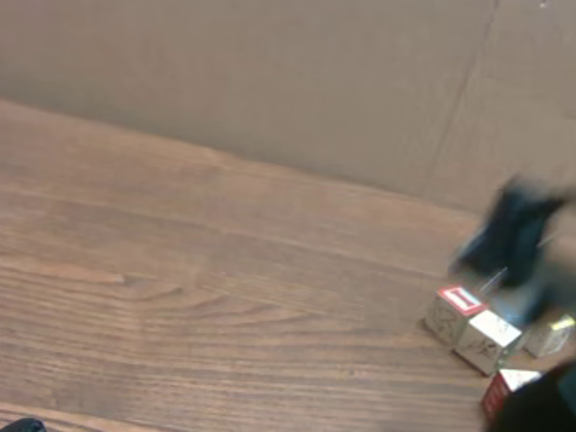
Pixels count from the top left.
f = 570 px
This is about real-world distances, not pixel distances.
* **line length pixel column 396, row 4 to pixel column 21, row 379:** 45 centimeters
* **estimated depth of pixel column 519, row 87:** 57 centimeters
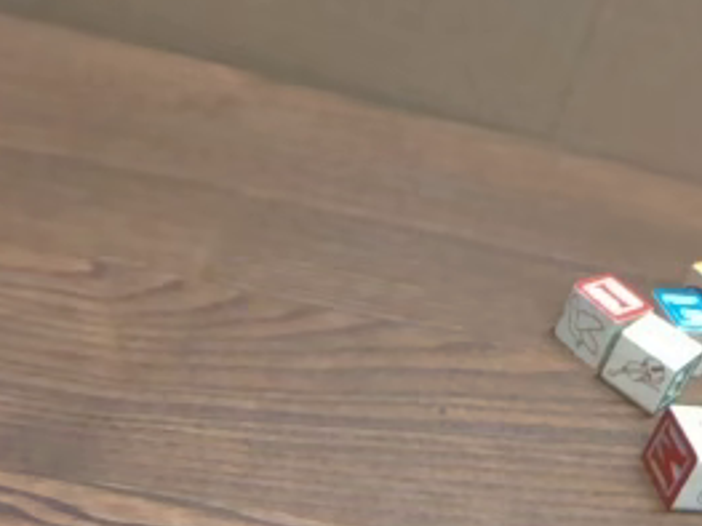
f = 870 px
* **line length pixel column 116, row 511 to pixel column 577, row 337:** 23 centimeters
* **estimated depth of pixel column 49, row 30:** 59 centimeters
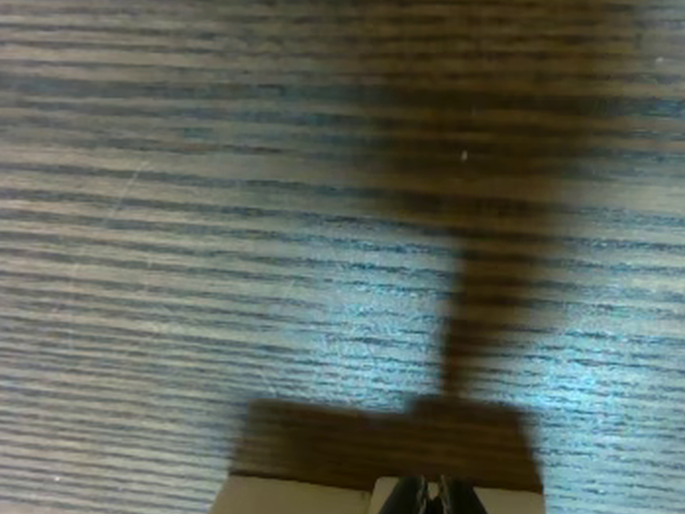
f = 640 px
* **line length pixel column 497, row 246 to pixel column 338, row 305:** 3 centimeters
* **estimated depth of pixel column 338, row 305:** 10 centimeters
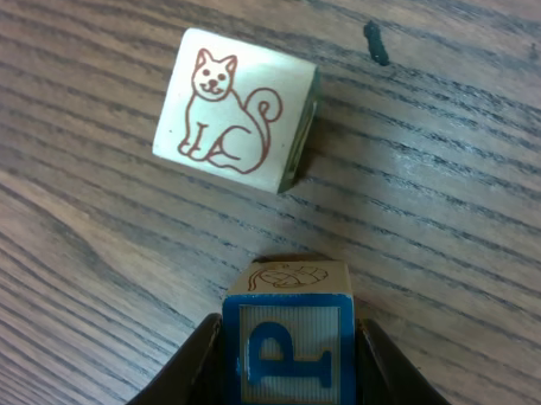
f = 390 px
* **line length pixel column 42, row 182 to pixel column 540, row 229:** 15 centimeters
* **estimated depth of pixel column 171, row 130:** 9 centimeters
